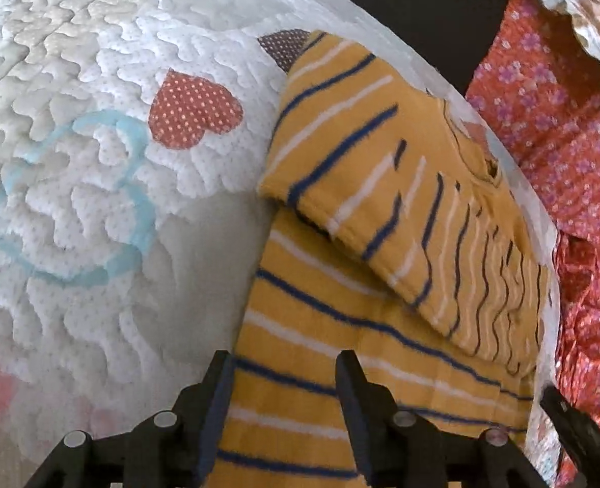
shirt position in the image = (369, 291)
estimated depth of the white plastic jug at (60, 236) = White plastic jug not visible
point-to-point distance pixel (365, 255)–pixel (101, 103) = 164 mm
